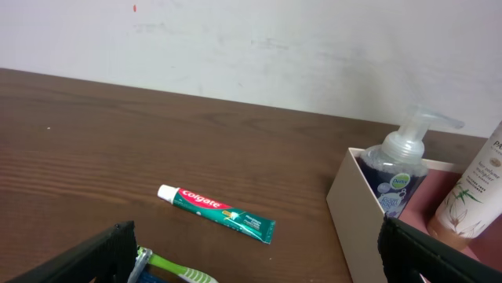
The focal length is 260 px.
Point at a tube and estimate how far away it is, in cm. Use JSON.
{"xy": [255, 226], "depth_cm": 29.7}
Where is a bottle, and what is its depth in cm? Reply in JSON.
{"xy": [393, 168], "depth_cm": 28.4}
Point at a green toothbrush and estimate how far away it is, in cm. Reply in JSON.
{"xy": [178, 270], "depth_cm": 23.9}
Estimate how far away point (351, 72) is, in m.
0.58
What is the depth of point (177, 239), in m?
0.28
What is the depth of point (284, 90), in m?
0.60
